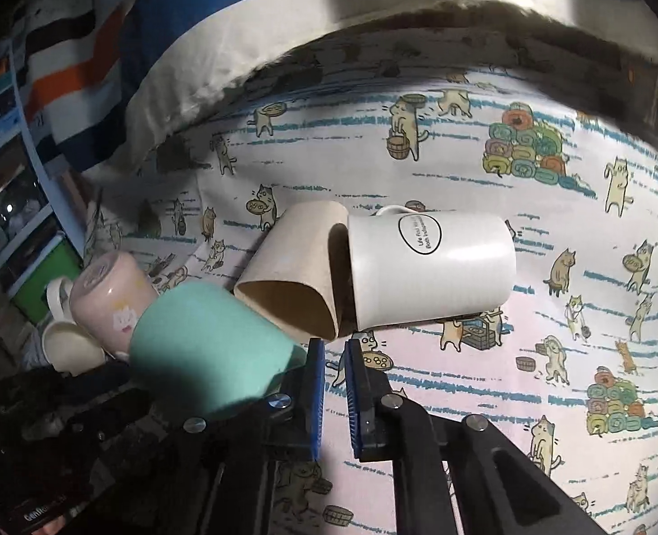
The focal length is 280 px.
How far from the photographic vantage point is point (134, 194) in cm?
36.3

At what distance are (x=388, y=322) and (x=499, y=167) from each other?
0.482ft

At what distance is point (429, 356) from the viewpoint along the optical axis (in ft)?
0.583

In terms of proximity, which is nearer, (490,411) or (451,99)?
(490,411)

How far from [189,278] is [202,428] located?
26.6cm

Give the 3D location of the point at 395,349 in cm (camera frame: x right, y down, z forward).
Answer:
(4.7, 5.8, 18.7)

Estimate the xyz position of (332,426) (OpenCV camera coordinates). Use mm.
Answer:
(2, 99, 153)

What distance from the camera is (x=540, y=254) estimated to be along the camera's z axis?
188 mm

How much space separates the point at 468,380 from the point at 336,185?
0.629ft

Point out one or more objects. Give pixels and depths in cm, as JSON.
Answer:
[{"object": "cat-print cloth", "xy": [556, 331], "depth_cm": 16.6}]

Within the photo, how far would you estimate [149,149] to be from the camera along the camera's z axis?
185 millimetres

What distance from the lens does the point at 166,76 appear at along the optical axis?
121 millimetres

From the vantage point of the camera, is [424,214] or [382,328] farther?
[382,328]

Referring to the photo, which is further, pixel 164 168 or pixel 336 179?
pixel 164 168

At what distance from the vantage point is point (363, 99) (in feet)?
0.629

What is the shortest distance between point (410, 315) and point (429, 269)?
0.117ft

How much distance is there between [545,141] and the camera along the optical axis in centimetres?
14.6

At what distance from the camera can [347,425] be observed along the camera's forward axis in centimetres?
15.2
